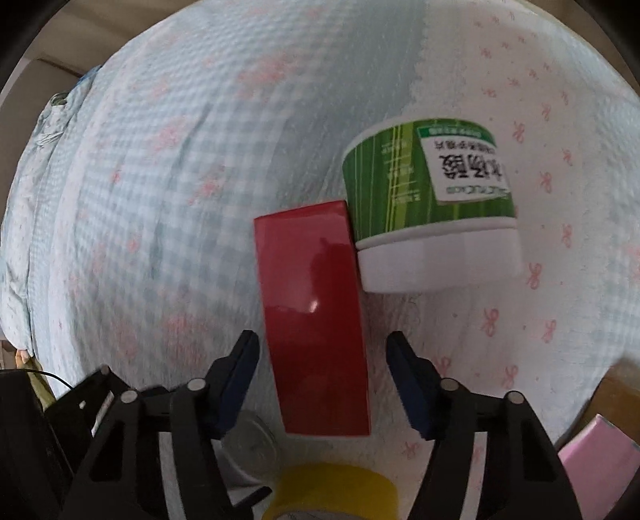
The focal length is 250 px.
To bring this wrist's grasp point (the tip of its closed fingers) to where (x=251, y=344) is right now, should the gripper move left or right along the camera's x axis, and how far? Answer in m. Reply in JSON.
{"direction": "left", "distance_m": 0.032}

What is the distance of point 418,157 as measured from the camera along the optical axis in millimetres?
66

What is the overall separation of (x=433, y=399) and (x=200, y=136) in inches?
8.66

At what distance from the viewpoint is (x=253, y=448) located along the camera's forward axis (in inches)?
5.43

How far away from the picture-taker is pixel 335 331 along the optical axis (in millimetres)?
93

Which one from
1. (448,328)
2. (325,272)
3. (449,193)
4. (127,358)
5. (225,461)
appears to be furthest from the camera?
(127,358)

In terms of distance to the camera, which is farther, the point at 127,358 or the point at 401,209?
the point at 127,358

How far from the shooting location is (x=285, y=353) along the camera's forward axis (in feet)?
0.317

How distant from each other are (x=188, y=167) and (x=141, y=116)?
15.0cm

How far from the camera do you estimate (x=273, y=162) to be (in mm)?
139

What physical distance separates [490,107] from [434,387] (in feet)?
0.559

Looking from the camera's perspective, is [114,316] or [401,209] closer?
[401,209]

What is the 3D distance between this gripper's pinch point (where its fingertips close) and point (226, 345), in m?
0.064

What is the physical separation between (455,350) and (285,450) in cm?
12.5

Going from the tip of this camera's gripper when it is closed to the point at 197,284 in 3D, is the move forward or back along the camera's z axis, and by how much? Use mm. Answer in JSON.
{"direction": "forward", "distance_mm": 21}

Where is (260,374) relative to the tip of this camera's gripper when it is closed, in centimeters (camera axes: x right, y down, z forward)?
(-3.8, 2.5, 0.9)

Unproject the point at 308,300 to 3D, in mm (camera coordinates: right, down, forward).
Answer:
(-5, 10, 95)

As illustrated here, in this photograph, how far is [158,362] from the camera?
159 millimetres

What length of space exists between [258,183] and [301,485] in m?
0.201

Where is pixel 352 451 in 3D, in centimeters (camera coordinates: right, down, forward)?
(2.0, 11.2, 12.4)

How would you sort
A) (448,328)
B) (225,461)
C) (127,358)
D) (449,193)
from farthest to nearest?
(127,358)
(225,461)
(448,328)
(449,193)

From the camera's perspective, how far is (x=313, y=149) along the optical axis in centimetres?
13.3

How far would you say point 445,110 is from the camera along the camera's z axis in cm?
11.4

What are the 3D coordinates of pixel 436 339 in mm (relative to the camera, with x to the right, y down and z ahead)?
(61, 34, 116)

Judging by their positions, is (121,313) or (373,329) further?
(121,313)

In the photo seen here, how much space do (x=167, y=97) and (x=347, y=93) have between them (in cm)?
20.3

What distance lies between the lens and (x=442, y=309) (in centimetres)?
11.6
